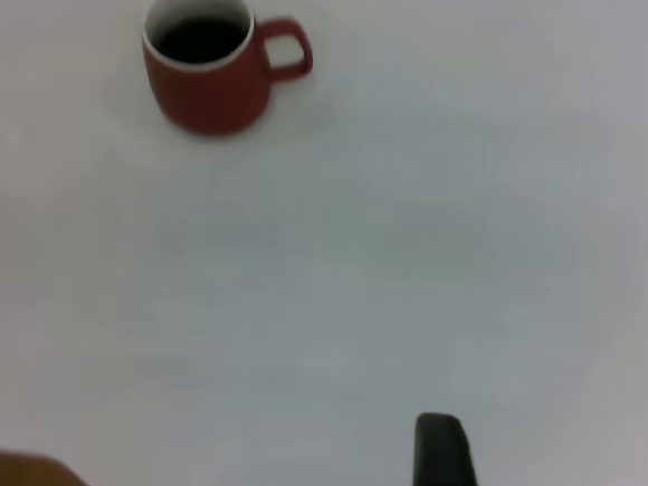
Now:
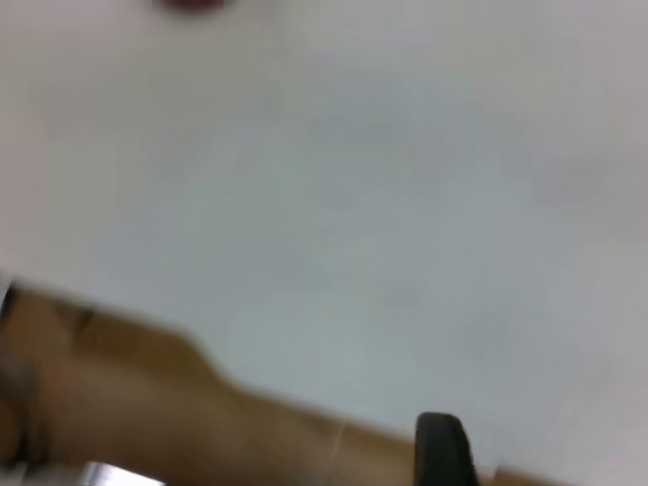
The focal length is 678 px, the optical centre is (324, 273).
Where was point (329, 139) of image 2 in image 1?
[175, 226]
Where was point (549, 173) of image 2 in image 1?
[387, 229]
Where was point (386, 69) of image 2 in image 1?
[221, 154]
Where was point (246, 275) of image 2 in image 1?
[107, 374]
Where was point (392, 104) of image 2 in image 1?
[232, 185]
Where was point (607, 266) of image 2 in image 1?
[452, 306]
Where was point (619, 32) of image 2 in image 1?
[426, 96]
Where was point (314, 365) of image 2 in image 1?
[190, 455]
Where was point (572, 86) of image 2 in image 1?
[394, 148]
